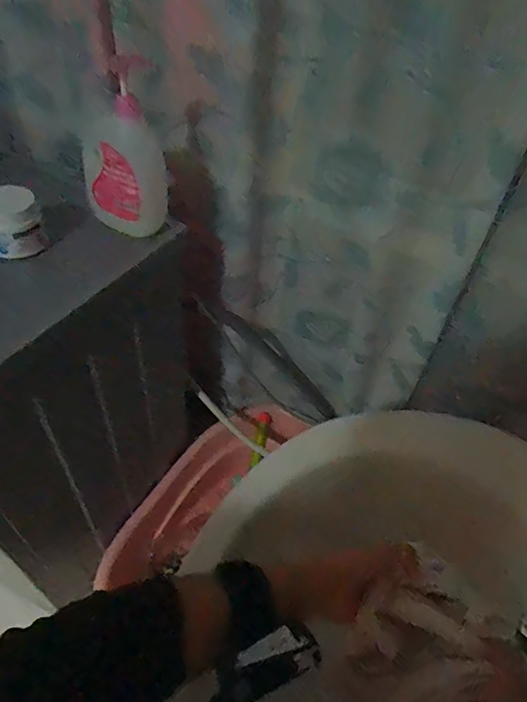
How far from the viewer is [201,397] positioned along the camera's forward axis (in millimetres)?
1212

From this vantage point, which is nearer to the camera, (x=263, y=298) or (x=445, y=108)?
(x=445, y=108)

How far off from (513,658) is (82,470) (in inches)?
36.33

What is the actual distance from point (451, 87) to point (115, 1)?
476 millimetres

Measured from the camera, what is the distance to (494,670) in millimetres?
372

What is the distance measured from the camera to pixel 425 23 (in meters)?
0.553

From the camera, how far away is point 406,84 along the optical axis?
60.3 cm

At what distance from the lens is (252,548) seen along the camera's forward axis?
0.473m

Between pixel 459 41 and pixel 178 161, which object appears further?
pixel 178 161

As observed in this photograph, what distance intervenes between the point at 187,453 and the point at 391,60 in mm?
996

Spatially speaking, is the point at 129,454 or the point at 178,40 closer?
the point at 178,40

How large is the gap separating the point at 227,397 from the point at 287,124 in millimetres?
700

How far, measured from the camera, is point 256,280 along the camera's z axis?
3.374 ft

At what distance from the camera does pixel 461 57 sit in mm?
579

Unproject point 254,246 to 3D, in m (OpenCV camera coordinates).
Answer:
(-0.019, -0.221, 0.957)

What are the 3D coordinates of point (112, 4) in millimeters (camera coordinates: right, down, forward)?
(-209, -479, 626)

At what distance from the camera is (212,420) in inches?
49.70

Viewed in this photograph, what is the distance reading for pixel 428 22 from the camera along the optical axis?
1.811ft

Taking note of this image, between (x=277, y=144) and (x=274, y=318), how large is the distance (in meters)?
0.401

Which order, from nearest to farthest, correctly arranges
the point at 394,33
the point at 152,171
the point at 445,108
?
the point at 394,33 < the point at 445,108 < the point at 152,171

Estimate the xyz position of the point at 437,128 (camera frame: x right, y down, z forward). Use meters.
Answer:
(0.244, -0.312, 0.635)

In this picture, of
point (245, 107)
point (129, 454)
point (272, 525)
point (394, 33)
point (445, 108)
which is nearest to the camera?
point (272, 525)

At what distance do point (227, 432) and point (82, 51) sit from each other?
3.036 ft
